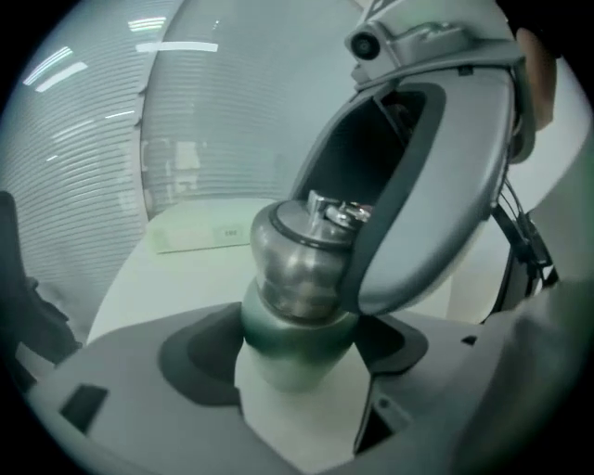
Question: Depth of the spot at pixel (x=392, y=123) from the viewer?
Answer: 8.0 cm

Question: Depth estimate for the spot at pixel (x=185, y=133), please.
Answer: 29.8 cm

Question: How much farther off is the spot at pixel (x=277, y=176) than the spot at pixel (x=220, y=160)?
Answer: 13.2 cm

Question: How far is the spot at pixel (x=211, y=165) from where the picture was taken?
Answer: 38.7 cm

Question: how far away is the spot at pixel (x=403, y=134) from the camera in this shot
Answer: 8.4 cm

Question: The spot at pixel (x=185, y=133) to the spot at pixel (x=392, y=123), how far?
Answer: 52.4 cm

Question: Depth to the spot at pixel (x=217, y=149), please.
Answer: 37.5 cm

